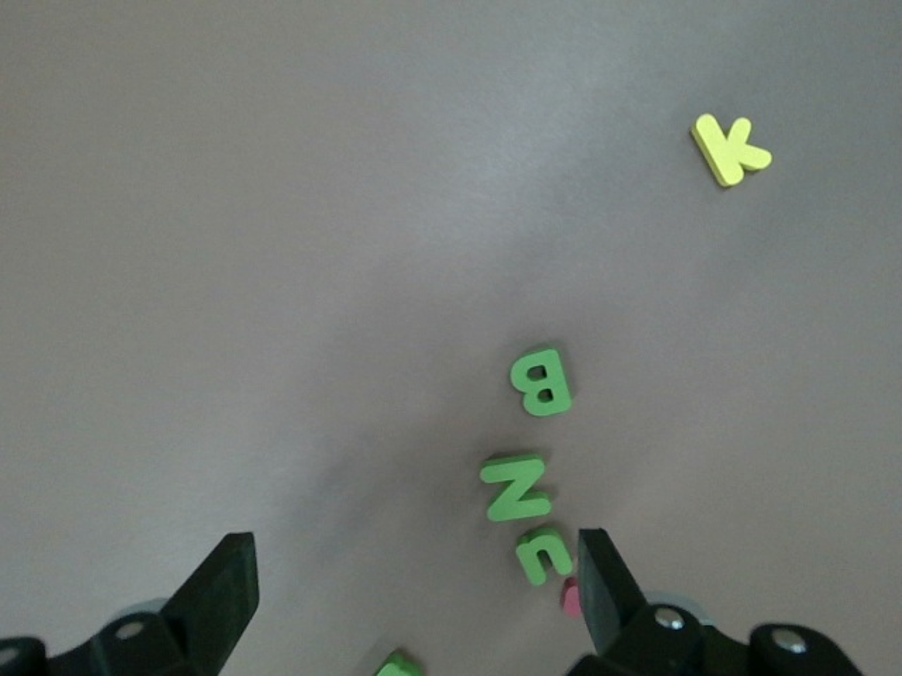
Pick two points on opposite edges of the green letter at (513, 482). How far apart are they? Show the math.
True span ≈ 3.1 cm
Edges: (510, 458), (519, 518)
Span in pixels = √((519 - 510)² + (518 - 458)²) = 61 px
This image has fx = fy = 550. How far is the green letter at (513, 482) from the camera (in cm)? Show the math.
Depth = focal length · true span / span in pixels = 550 · 3.1 / 61 = 28.0 cm
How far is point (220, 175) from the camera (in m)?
0.27
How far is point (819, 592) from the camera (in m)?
0.28
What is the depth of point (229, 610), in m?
0.13
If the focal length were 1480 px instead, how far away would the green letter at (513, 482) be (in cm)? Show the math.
Depth = focal length · true span / span in pixels = 1480 · 3.1 / 61 = 75.2 cm
